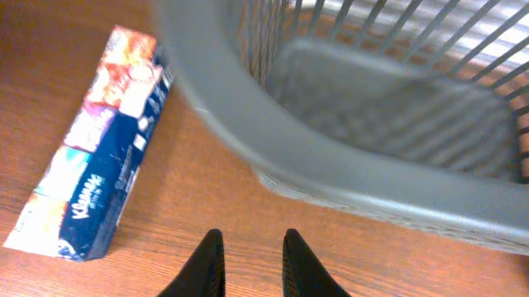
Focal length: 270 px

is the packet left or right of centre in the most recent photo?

left

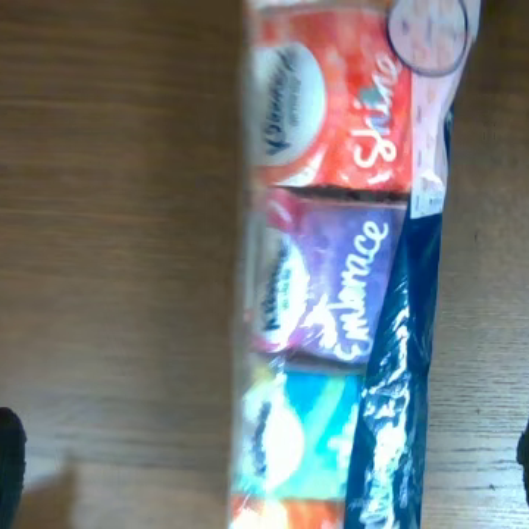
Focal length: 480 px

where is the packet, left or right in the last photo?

right

